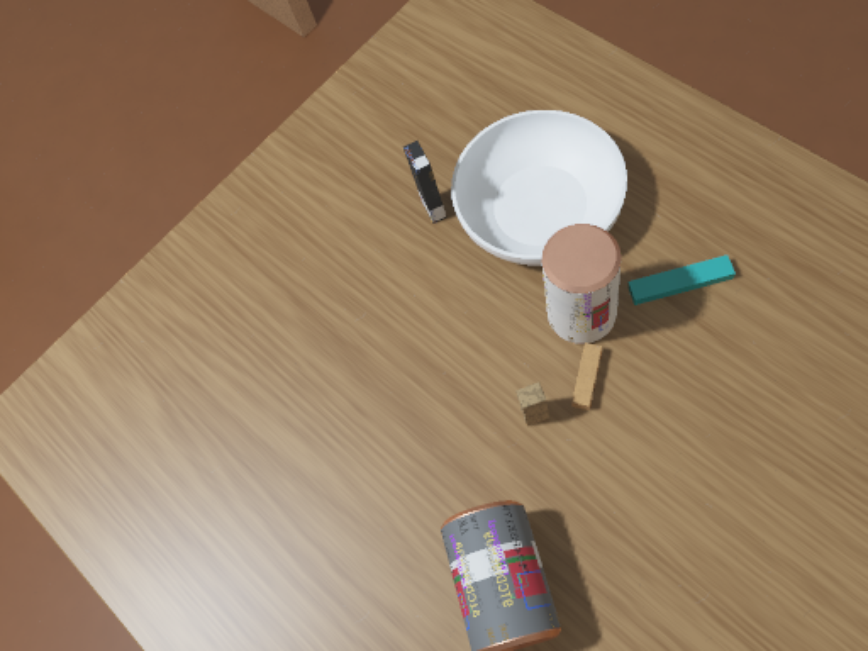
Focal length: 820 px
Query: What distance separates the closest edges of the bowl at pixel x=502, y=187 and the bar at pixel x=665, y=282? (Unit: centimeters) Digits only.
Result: 4.8
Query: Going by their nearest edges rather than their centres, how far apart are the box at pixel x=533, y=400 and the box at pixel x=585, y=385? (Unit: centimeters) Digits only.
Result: 2.4
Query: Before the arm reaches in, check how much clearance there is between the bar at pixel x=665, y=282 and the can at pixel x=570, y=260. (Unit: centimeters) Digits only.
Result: 1.7
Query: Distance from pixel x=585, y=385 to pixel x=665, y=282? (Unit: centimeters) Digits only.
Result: 13.0
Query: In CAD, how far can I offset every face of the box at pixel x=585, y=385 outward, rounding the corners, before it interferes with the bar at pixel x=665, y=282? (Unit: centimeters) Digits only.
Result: 5.7
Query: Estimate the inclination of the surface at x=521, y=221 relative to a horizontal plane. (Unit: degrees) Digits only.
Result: 0
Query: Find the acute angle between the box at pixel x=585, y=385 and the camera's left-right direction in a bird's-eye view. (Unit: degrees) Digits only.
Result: 75
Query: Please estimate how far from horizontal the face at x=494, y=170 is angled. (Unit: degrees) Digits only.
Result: 33
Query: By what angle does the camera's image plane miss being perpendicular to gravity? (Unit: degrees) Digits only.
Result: 25
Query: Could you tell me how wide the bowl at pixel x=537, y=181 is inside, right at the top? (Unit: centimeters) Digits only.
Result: 16.5
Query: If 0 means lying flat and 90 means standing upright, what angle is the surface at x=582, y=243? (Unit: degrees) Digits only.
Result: 0
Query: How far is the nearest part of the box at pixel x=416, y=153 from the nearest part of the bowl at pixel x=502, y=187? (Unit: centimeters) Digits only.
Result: 1.2
